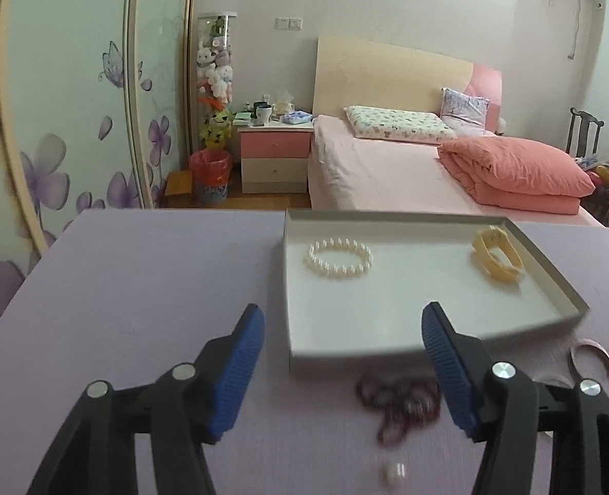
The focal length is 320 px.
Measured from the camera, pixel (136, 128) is 48.6 in away.
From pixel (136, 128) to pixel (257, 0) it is 48.1 in.
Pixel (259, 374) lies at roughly 9.5 in from the camera.
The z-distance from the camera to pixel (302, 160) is 76.5 in.
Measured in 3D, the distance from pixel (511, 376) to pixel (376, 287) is 10.3 in.
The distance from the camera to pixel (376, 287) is 12.8 in.
